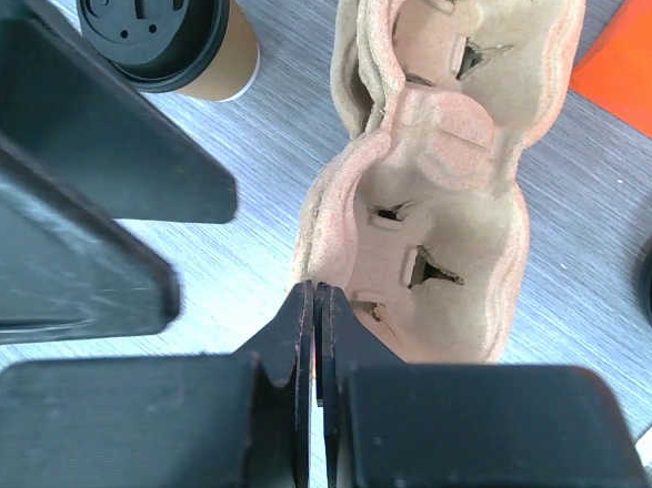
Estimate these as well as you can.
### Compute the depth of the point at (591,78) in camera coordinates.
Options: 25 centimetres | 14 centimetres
25 centimetres

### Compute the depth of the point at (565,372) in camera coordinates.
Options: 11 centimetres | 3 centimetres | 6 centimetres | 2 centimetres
3 centimetres

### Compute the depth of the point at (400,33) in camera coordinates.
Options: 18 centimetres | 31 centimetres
18 centimetres

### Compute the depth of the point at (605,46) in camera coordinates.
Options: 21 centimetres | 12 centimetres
21 centimetres

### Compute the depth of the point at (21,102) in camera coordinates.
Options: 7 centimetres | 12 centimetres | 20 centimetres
12 centimetres

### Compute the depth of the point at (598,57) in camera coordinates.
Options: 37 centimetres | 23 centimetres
23 centimetres

